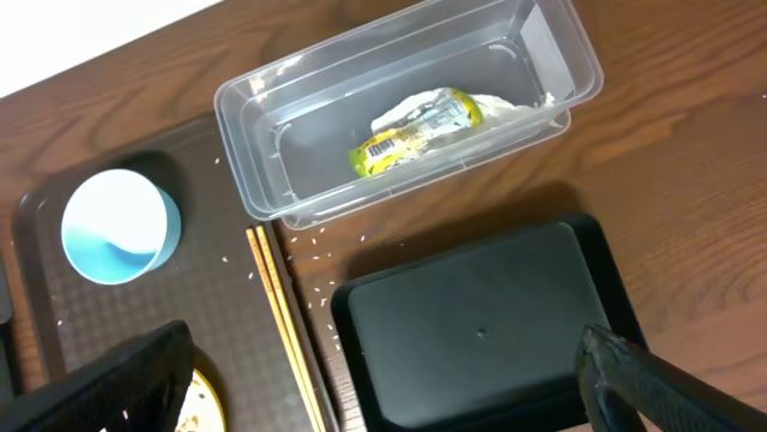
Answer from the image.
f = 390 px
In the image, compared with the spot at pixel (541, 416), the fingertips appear higher.
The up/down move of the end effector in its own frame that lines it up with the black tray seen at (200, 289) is 19 cm down.
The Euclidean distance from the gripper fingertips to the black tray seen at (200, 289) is 40 cm.
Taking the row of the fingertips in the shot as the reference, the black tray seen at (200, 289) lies above it.
